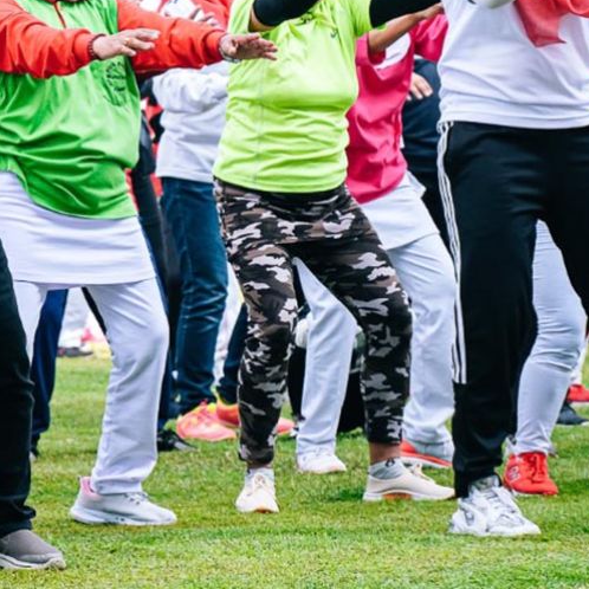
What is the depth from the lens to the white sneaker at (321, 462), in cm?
1558.0
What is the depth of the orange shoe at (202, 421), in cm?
1875.4
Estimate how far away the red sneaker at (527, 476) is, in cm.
1401.6
